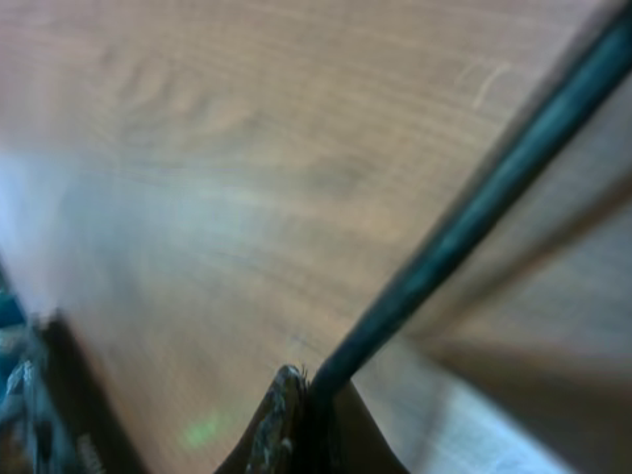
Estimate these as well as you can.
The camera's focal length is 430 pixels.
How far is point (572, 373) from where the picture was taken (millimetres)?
83 millimetres
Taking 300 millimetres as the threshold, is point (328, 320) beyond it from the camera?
no
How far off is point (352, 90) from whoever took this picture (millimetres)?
115 millimetres
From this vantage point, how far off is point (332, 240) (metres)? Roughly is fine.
0.12 metres
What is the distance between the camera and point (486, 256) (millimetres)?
93 millimetres
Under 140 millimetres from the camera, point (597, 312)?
yes
